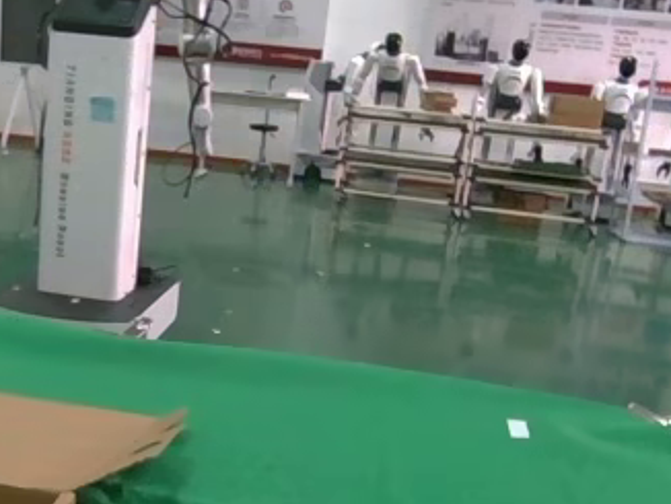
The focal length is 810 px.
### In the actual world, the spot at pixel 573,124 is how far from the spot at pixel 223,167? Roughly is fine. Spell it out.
two hundred seventy-four centimetres

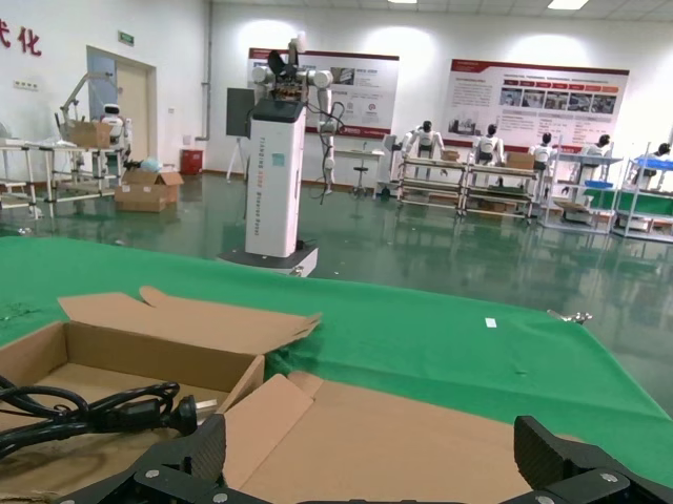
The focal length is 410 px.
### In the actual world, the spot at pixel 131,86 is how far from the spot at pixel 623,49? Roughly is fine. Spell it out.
seven hundred one centimetres

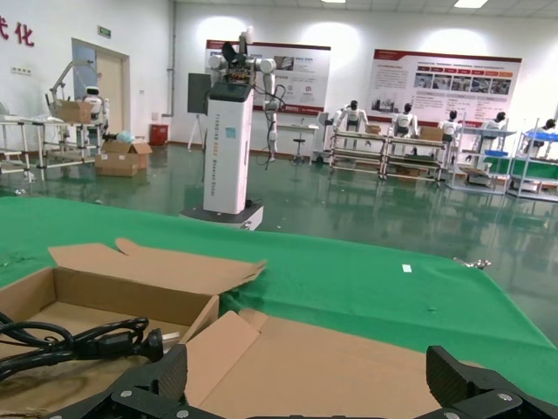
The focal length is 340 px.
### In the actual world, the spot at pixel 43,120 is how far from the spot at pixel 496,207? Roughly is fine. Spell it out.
six hundred eight centimetres

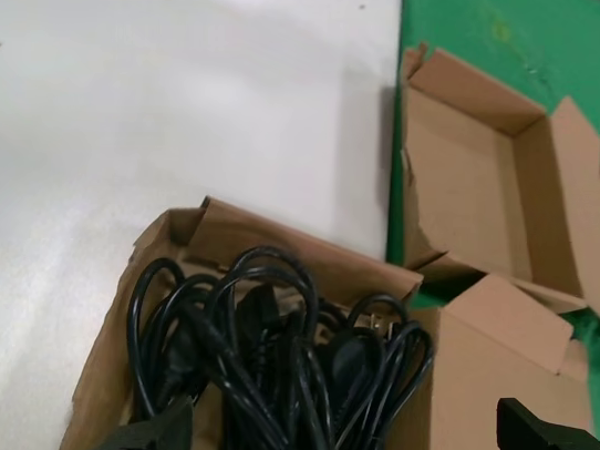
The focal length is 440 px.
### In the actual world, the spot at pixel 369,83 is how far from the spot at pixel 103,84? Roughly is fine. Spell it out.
twenty-seven centimetres

